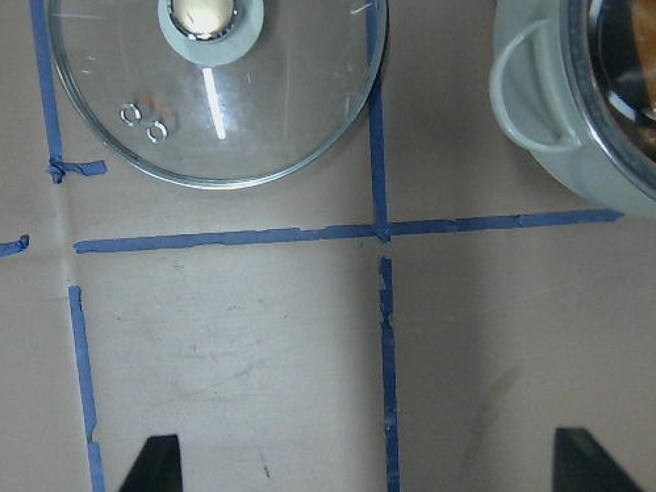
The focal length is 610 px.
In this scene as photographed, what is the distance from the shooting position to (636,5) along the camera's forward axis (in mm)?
383

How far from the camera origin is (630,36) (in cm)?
38.7

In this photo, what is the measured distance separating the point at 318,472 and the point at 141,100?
0.323 metres

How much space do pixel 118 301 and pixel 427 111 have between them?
0.275m

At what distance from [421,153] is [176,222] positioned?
0.190m

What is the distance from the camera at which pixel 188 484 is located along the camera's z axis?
0.499 metres

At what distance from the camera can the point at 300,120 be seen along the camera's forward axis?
1.455 ft

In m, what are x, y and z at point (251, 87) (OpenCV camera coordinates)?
(-0.056, -0.116, 0.439)

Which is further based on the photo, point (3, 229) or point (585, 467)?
point (3, 229)

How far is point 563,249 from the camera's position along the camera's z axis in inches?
18.29

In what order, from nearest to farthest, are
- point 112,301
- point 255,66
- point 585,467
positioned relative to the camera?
point 585,467 < point 255,66 < point 112,301

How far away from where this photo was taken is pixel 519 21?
34.5 cm

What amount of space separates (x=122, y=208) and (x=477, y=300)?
27.9cm

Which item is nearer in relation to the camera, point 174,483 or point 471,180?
point 174,483

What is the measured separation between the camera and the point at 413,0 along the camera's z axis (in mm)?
428

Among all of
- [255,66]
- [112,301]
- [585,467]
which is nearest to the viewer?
[585,467]

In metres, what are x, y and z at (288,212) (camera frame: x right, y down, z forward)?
(-0.030, -0.025, 0.457)

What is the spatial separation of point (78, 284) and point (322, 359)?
0.647 feet

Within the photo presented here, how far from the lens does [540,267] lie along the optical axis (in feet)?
1.533

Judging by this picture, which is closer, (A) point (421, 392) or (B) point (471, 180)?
(B) point (471, 180)

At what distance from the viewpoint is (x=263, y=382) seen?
482mm

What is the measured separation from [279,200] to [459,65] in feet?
0.539

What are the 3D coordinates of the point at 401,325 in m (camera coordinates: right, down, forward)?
(0.057, 0.062, 0.475)
